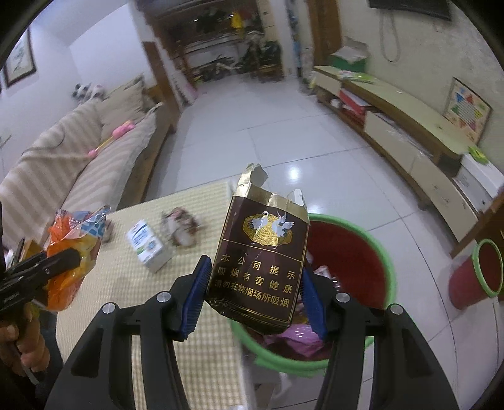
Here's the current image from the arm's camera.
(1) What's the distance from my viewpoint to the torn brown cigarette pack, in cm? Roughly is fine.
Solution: 10 cm.
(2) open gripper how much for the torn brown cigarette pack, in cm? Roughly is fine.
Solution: 5 cm.
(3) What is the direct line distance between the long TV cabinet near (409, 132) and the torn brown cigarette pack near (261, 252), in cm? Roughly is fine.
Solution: 111 cm.
